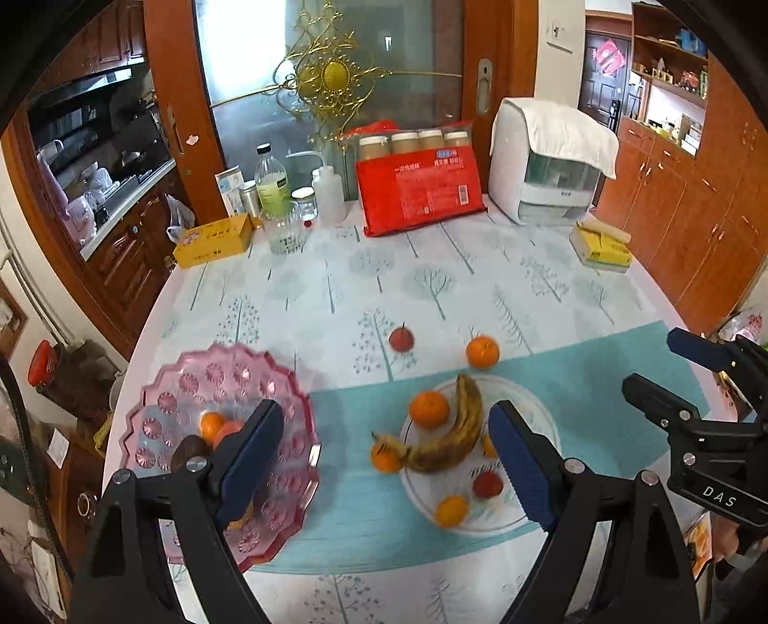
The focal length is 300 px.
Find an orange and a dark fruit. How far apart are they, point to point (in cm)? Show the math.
Orange: pixel (427, 408), depth: about 31.4 cm
Dark fruit: pixel (486, 486), depth: about 26.1 cm
Gap in the image plane: about 9.6 cm
Depth gap = 31.4 - 26.1 = 5.3 cm
Distance = sqrt(gap in the image plane^2 + depth gap^2) = sqrt(9.6^2 + 5.3^2) = 11.0 cm
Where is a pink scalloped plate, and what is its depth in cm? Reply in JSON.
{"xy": [225, 380], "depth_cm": 33.8}
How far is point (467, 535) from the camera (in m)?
0.246
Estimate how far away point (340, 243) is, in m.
0.575
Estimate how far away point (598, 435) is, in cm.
29.9
